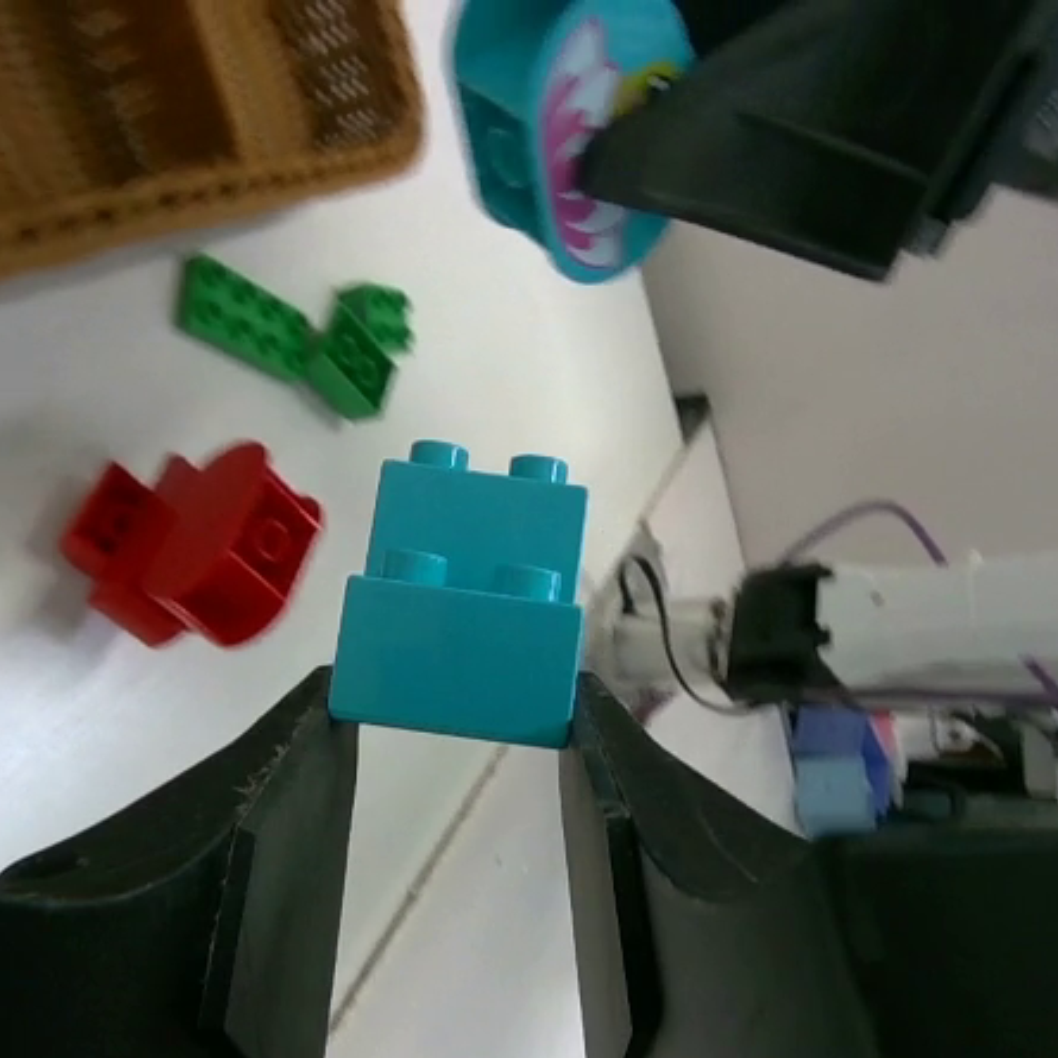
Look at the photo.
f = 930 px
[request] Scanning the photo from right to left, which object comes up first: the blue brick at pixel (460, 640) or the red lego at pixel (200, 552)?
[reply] The blue brick
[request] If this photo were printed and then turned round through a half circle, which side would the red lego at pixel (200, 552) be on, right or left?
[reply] Right
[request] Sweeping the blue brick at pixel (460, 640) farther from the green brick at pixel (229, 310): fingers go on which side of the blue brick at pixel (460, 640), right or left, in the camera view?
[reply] Left
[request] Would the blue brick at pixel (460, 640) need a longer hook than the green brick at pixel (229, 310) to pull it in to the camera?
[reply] No
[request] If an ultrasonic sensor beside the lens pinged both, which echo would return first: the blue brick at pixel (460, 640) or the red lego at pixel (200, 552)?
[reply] The blue brick
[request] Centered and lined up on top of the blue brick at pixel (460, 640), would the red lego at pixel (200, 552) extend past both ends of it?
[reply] Yes
